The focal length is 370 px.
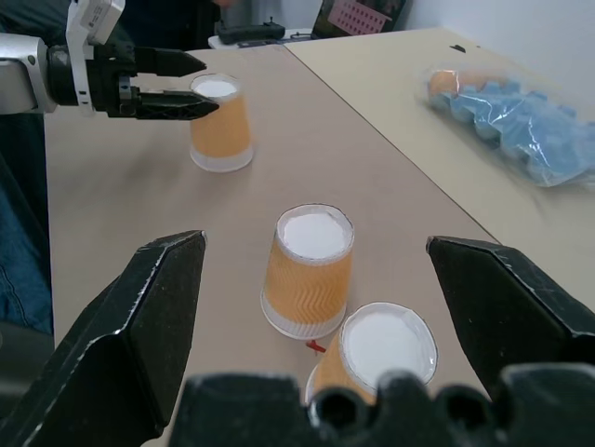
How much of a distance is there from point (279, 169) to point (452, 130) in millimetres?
265

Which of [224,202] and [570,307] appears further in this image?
[224,202]

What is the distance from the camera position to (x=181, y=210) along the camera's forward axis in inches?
14.23

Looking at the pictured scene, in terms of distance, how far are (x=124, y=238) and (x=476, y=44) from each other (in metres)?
0.783

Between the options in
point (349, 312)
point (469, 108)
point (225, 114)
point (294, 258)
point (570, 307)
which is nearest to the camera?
point (570, 307)

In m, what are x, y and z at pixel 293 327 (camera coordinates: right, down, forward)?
(0.000, 0.078, 0.276)

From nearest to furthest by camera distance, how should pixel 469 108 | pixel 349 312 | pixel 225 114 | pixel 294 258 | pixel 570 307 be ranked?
1. pixel 570 307
2. pixel 294 258
3. pixel 349 312
4. pixel 225 114
5. pixel 469 108

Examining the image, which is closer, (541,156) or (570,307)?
(570,307)

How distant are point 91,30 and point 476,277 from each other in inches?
13.25

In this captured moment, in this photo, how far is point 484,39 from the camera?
28.87 inches

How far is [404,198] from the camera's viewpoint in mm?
401

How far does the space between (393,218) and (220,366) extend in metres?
0.223

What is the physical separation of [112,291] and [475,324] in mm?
74

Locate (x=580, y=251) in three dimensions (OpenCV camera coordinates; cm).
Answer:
(28.7, 2.9, 36.3)

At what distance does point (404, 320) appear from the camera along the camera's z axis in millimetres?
200

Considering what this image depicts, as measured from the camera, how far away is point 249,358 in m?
0.260

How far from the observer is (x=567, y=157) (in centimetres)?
42.7

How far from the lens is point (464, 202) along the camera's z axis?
403 mm

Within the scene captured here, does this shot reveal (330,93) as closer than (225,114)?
No

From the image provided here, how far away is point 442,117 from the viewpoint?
0.539m

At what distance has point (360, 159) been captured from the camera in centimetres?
44.9

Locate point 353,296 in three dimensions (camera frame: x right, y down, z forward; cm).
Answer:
(5.0, 6.0, 30.2)

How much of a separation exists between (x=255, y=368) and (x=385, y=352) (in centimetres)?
10.5
